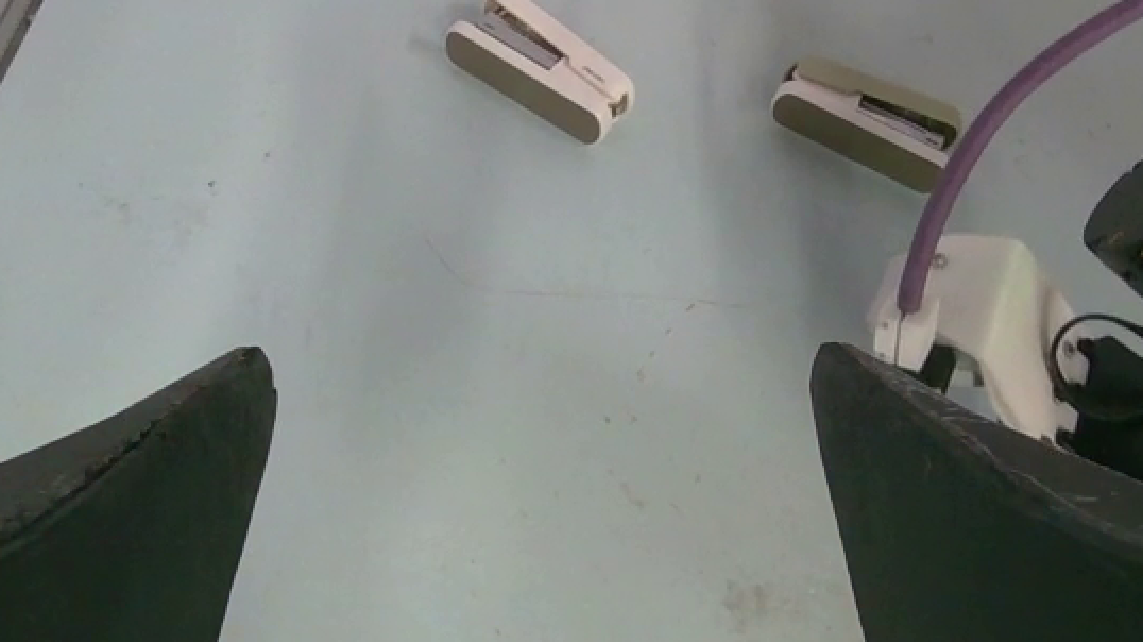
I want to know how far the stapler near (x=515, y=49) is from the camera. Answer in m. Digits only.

0.499

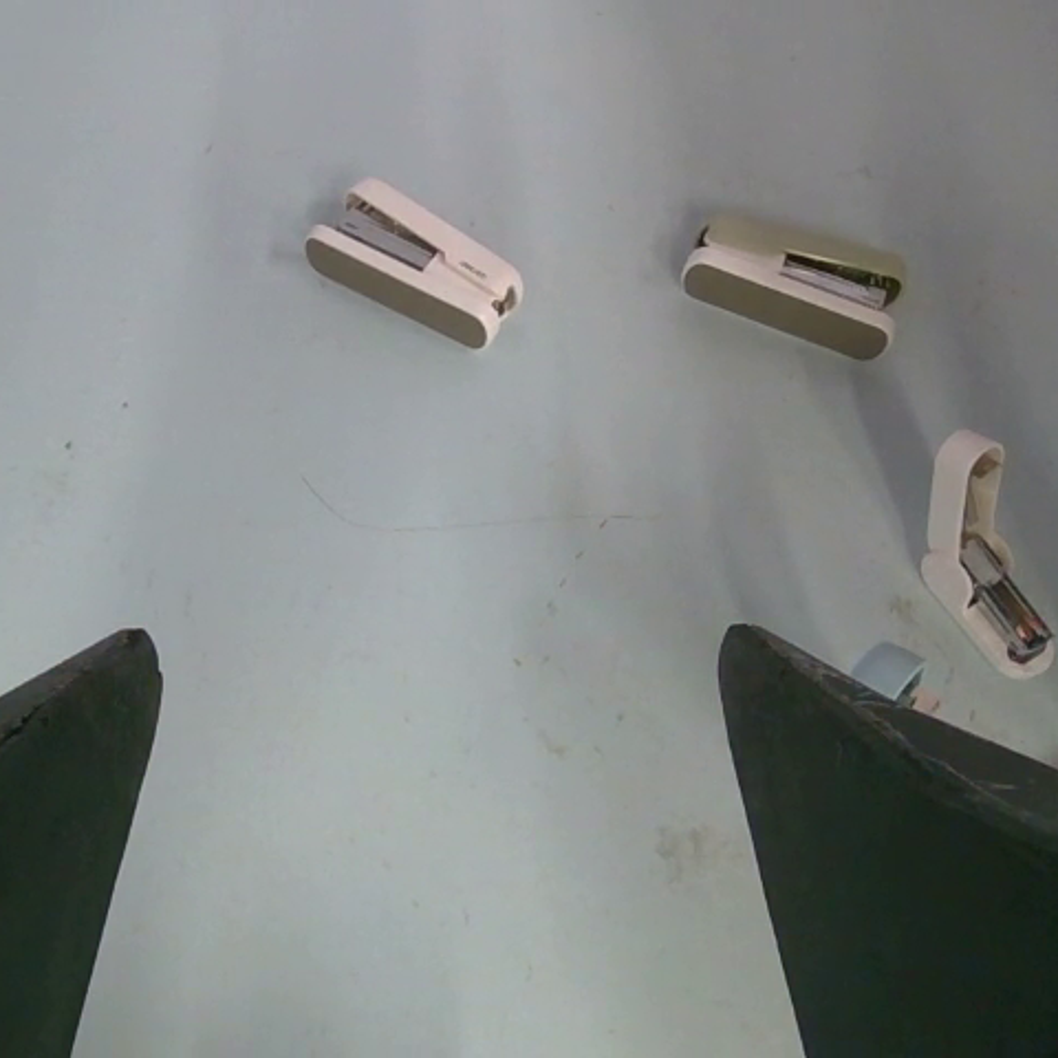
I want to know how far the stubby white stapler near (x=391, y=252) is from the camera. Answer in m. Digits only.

0.460

